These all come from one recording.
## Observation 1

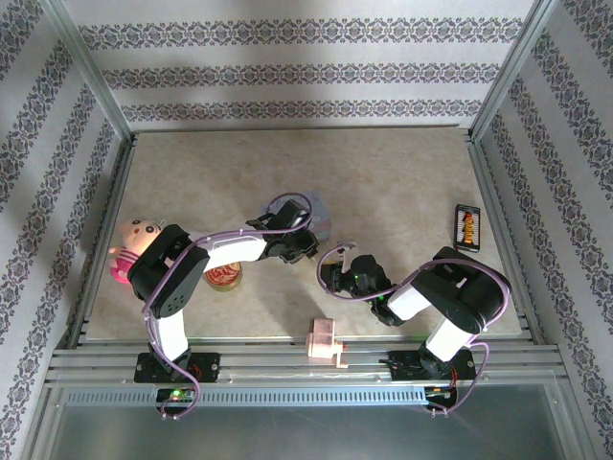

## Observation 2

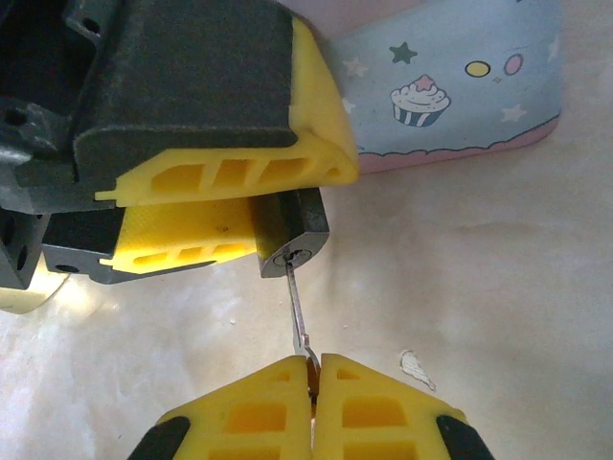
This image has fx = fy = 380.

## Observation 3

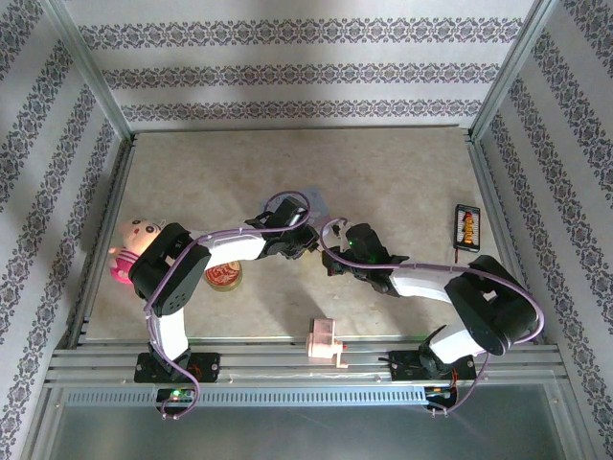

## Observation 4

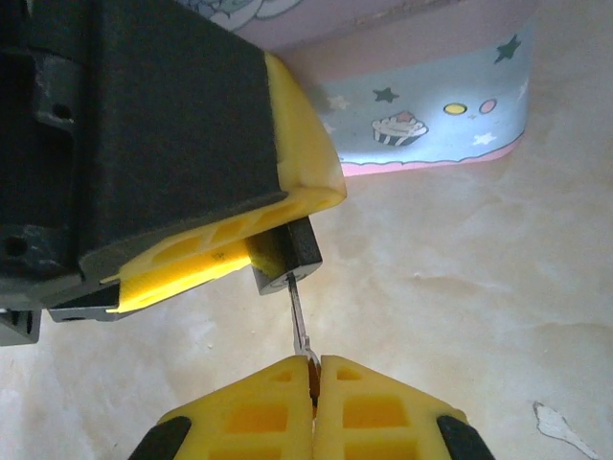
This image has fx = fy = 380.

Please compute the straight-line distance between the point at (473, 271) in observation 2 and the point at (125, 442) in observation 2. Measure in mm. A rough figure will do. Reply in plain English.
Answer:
They're about 146 millimeters apart.
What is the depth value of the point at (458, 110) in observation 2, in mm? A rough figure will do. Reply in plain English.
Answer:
About 113 millimeters.
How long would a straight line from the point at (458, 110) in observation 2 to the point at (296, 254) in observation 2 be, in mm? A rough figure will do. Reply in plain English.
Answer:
They're about 66 millimeters apart.
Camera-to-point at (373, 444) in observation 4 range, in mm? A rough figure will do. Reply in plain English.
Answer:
58 millimeters.
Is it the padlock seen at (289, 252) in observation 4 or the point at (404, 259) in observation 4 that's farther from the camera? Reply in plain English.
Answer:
The point at (404, 259) in observation 4 is the farther one.
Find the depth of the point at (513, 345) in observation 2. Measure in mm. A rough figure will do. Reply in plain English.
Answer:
96 millimeters or so.
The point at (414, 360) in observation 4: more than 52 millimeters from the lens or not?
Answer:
Yes
